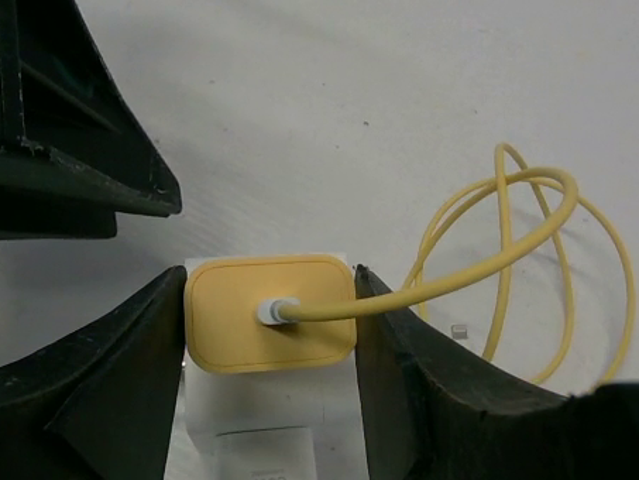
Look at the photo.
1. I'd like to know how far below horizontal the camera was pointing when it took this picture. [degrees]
64
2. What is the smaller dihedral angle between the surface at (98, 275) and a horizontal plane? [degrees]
0
